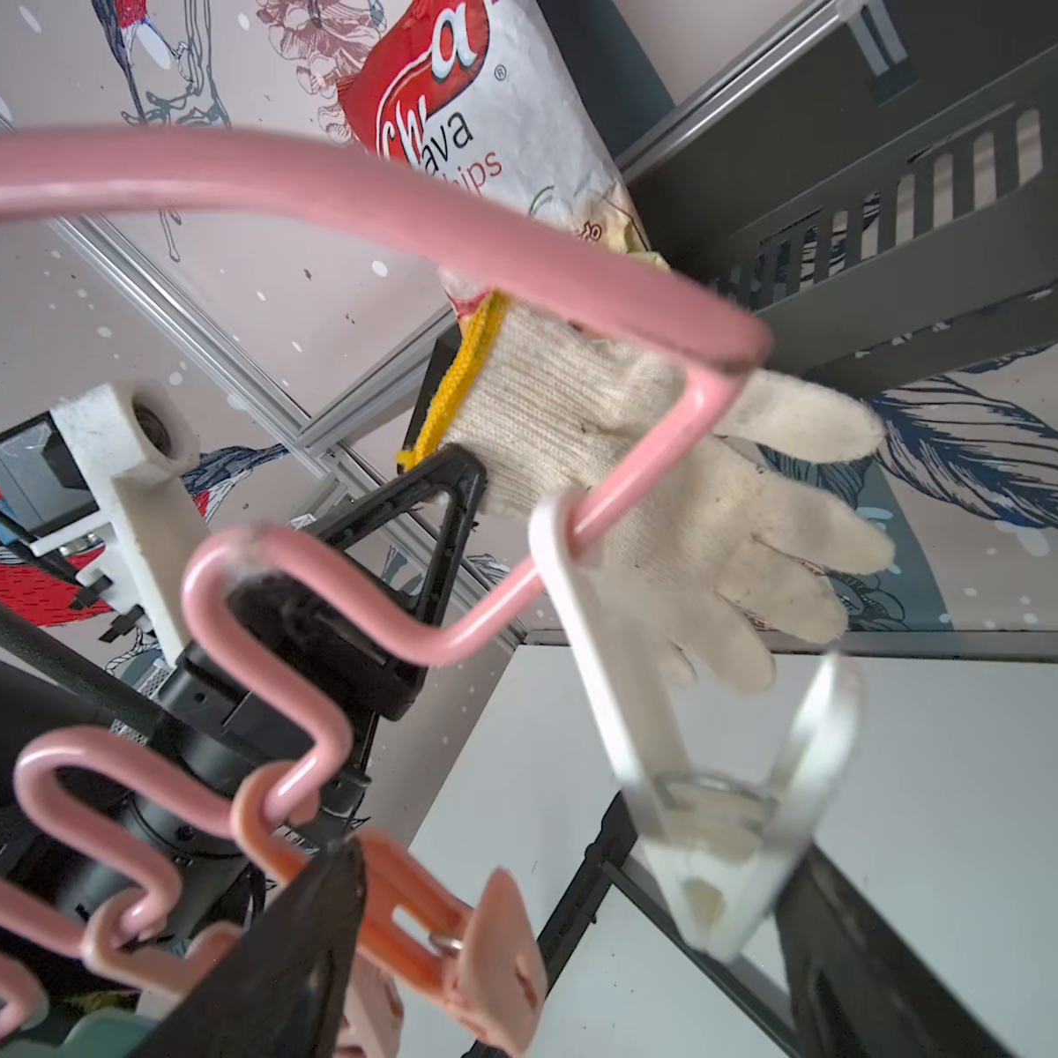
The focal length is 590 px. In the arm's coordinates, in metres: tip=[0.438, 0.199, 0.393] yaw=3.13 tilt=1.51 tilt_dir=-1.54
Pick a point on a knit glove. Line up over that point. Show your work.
Knit glove: at (550, 398)
Spot straight below the gripper: below the image
Error right in the image ≈ 0.007 m
Error up in the image ≈ 0.143 m
Image right, in the arm's axes = (cos(yaw), sin(yaw)) = (cos(3.13), sin(3.13)) = (-1.000, 0.012)
Image up, in the arm's axes = (-sin(yaw), cos(yaw)) = (-0.012, -1.000)
Move = error right × image right + error up × image up = 0.007 × (-1.000, 0.012) + 0.143 × (-0.012, -1.000) = (-0.009, -0.143) m
Target = tip + move = (0.438, 0.199) + (-0.009, -0.143) = (0.429, 0.056) m
Length of the move = √((-0.009)² + (-0.143)²) = 0.143 m
Lined up already (within 0.02 m)? 0.143 ≥ 0.02, so no
